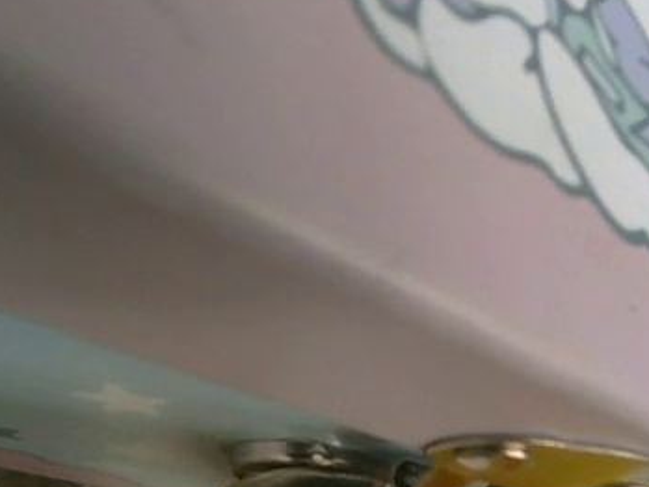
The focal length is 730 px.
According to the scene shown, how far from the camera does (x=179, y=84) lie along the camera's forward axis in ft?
0.132

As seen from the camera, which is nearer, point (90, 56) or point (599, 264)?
point (90, 56)

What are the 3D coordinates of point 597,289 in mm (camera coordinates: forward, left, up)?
(58, -22, -4)

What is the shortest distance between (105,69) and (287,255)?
1.4cm

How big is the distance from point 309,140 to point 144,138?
1.0 cm

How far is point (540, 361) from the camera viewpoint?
0.171ft

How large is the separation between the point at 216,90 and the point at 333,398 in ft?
0.092

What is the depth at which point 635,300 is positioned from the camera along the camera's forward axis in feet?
0.199

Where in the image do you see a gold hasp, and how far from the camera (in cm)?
[540, 469], 6.5 cm

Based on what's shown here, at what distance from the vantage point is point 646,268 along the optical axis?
63 millimetres

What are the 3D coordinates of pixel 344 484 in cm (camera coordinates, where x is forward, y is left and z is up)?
(7.6, -0.2, -2.6)

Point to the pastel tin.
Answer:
(503,136)

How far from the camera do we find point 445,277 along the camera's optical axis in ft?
0.156

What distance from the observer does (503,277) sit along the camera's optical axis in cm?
5.1

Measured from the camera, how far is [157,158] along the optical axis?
0.038 m

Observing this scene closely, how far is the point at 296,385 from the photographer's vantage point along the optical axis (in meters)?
0.057
